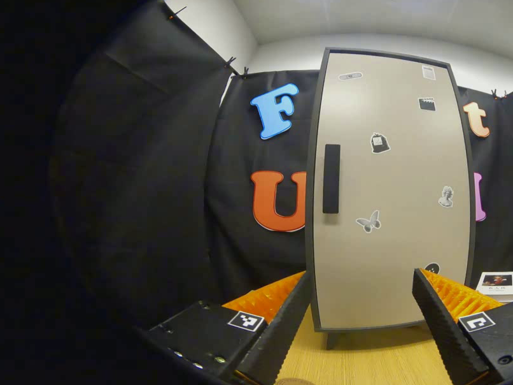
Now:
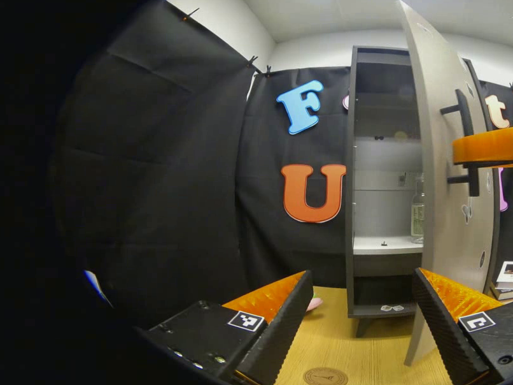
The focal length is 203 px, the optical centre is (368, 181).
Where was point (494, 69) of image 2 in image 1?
[477, 76]
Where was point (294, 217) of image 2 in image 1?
[263, 225]
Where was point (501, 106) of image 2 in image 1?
[481, 113]
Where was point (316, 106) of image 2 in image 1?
[290, 110]
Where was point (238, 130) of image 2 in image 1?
[210, 134]
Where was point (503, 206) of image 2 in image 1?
[480, 216]
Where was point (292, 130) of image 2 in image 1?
[264, 135]
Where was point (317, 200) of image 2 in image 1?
[287, 208]
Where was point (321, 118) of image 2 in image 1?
[294, 123]
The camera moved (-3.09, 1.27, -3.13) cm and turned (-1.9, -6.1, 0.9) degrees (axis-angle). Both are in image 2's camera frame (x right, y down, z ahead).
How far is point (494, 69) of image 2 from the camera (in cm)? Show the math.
Same point in image 1: (477, 76)
Lens distortion: too large to triangulate
Depth by eye ~ 123.8 cm
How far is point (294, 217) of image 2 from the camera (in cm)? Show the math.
Same point in image 1: (263, 225)
Lens distortion: too large to triangulate
Depth by eye ~ 83.3 cm
